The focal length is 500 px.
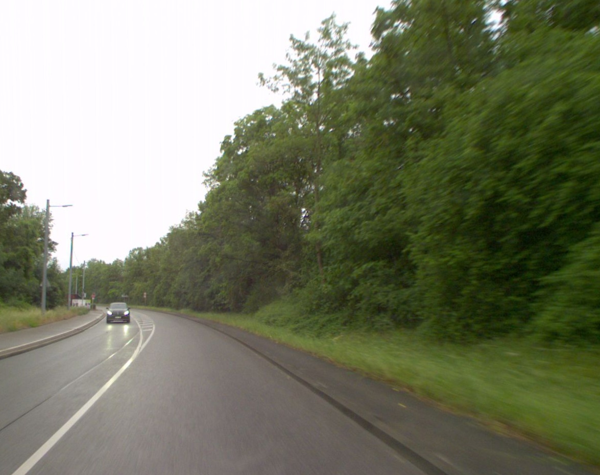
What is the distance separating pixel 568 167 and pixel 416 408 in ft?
20.7

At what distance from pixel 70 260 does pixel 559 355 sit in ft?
165

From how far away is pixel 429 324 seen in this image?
55.1ft

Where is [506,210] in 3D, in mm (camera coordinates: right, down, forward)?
(4420, -497, 12692)

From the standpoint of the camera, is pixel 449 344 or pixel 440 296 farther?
pixel 440 296

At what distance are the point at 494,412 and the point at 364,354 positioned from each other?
4.27 meters

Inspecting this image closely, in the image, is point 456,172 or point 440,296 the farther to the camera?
point 440,296

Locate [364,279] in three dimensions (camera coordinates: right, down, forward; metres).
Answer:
(2.40, 1.75, 21.37)

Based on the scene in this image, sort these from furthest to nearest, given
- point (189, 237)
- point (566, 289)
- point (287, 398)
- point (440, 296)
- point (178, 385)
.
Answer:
1. point (189, 237)
2. point (440, 296)
3. point (566, 289)
4. point (178, 385)
5. point (287, 398)

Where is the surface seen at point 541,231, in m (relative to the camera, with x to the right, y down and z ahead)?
(5.47, -0.04, 13.51)

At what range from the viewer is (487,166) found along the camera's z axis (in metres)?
13.0

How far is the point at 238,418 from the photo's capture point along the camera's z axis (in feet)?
20.6

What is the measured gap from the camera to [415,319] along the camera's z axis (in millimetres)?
17608

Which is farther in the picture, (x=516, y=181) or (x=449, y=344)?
(x=449, y=344)

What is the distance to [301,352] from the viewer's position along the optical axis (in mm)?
14372

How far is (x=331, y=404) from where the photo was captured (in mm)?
7385

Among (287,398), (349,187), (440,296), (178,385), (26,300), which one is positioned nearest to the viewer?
(287,398)

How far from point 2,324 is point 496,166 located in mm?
20420

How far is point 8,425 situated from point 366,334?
14285mm

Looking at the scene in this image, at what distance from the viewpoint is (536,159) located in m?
11.3

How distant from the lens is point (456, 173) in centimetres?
1443

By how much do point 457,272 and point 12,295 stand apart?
1585 inches

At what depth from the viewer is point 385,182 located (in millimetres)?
18686
